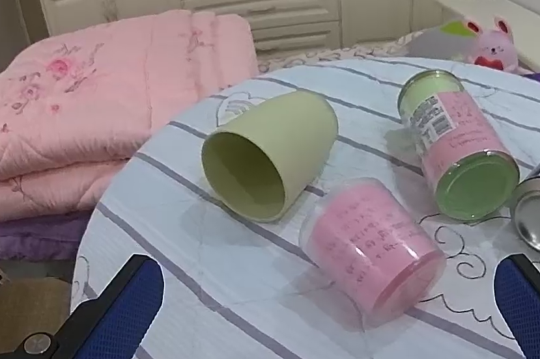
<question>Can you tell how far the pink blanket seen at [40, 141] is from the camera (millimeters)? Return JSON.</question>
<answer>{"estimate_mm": 696}</answer>
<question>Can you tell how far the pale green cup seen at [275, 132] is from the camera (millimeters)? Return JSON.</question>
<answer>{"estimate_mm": 279}</answer>
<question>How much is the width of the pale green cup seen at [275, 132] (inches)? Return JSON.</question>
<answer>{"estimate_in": 2.8}</answer>
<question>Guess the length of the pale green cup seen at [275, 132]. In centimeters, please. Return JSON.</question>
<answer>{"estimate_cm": 11.8}</answer>
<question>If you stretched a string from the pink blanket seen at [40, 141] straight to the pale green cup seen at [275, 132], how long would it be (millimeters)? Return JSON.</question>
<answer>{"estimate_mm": 709}</answer>
